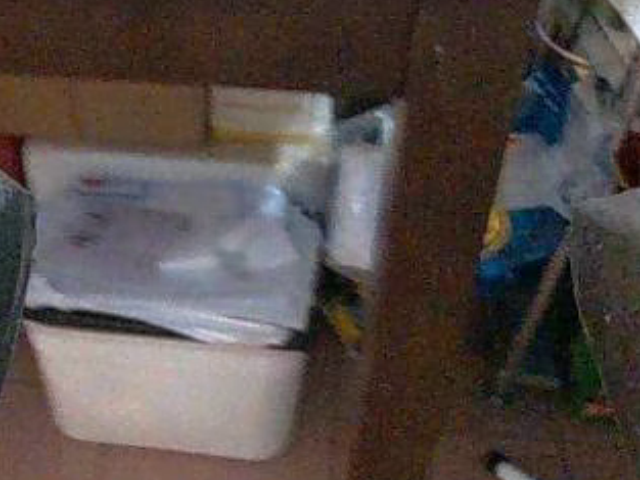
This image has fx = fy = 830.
Prompt: Checking: how far is the spot at pixel (518, 336) from the spot at pixel (213, 231), in cm? Just the number.
Response: 38.7

Prompt: How far apart, point to point, are the spot at pixel (160, 186) and the spot at pixel (430, 60), in cm? Just the number.
Response: 61.6

Prompt: Tell me the distance from the viewpoint to the spot at pixel (430, 60). Answer in cm. Just the number.
Response: 45.2

